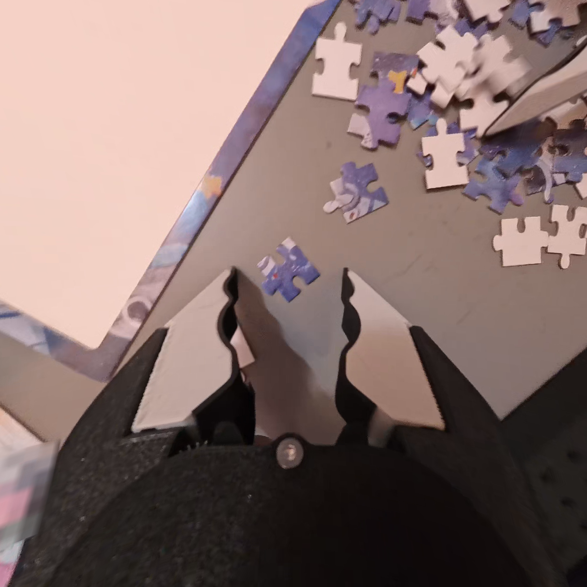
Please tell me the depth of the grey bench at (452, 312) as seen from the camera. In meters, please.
0.165 meters

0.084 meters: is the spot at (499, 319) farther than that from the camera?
Yes

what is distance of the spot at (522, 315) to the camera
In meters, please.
0.169 meters

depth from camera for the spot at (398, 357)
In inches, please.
3.1 inches

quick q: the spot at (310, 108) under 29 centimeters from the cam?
Yes

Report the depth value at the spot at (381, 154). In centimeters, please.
15.5 centimeters

